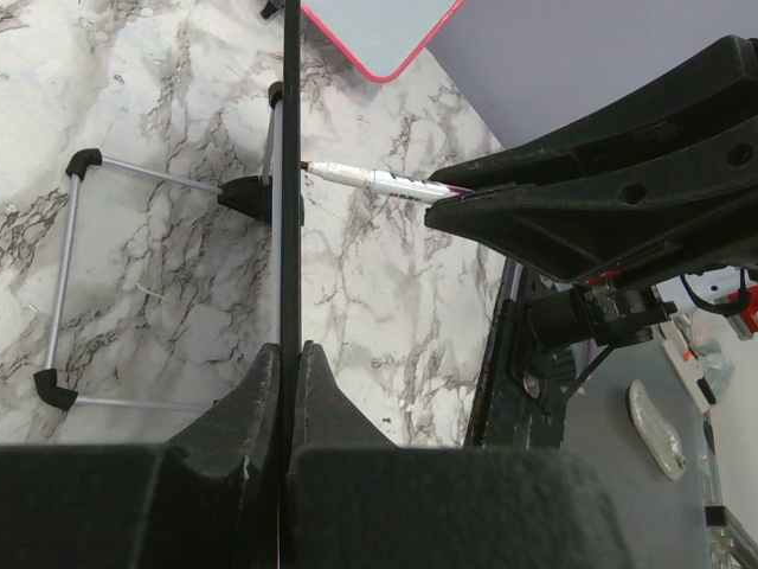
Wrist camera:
[request] Sideways, where's the marker at column 389, row 184 compared to the fingertips?
(A) right by 0.038 meters (B) left by 0.038 meters
[reply] (A)
[request] What forward distance along the gripper's pointing direction separates the fingertips from the marker at column 389, row 184?
(A) 0.155 meters (B) 0.057 meters (C) 0.094 meters (D) 0.255 meters
[reply] (C)
